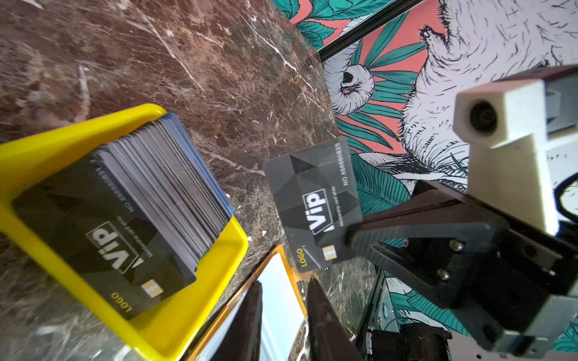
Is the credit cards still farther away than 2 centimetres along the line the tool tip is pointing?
yes

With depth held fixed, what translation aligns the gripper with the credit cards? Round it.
left by 9 centimetres / up by 3 centimetres

